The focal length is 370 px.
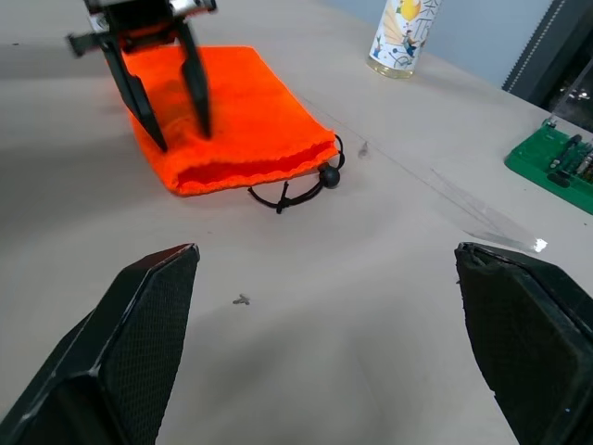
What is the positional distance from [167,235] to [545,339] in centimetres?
19.1

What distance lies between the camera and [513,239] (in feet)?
0.95

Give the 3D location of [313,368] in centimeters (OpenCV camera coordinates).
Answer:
(1.1, 6.9, 17.1)

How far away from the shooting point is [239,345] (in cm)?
17.1

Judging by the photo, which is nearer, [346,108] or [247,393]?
[247,393]

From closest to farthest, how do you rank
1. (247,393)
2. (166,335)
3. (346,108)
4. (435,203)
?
1. (166,335)
2. (247,393)
3. (435,203)
4. (346,108)

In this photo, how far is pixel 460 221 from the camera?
291mm

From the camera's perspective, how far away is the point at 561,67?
70.9 centimetres

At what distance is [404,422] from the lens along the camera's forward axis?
0.16 meters

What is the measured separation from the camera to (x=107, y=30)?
9.23 inches

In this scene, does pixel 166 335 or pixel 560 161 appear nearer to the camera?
pixel 166 335

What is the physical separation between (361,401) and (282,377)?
38 mm

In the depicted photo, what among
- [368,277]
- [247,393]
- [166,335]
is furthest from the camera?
[368,277]

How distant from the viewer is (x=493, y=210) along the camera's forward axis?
1.029ft

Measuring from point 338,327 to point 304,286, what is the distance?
3.1 centimetres

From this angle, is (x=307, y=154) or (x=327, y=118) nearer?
(x=307, y=154)

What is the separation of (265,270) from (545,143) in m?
0.40

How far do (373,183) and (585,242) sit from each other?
19.1cm

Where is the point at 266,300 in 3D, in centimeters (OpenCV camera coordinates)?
(-1.3, 4.2, 19.4)

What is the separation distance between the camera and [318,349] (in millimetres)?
179

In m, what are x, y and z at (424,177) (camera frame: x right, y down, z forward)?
(0.120, -0.040, 0.327)

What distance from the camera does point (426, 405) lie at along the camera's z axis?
167 mm

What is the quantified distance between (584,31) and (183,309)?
35.30 inches
